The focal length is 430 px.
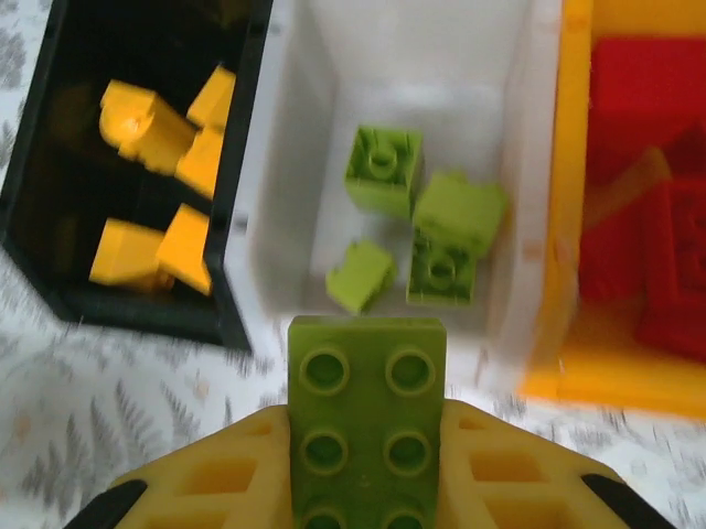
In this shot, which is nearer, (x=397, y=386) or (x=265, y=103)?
(x=397, y=386)

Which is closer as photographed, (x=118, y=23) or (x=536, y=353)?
(x=536, y=353)

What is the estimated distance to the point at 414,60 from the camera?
230 mm

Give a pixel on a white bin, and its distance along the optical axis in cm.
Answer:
(299,165), 21.2 cm

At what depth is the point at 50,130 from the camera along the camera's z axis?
0.212 metres

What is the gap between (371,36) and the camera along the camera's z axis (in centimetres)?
21.8

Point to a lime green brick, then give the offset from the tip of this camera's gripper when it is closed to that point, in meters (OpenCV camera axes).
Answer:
(366, 386), offset (0.001, -0.013, -0.013)

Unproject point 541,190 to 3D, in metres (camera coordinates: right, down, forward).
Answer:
(0.066, -0.027, 0.153)

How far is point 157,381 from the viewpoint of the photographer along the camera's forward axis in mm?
254

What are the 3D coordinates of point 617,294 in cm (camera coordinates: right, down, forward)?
(11.3, 1.3, 18.4)

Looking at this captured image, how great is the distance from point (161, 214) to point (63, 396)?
12.8cm

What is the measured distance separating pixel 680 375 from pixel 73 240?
0.291 meters

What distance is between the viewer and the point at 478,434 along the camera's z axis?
7.6 centimetres

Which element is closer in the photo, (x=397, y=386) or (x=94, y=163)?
(x=397, y=386)

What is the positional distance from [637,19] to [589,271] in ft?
0.358

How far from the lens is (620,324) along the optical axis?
8.15 inches

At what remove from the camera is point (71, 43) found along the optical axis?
21.7 centimetres

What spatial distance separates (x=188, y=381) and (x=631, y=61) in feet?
0.876

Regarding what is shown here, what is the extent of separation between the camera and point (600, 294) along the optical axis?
0.191 meters
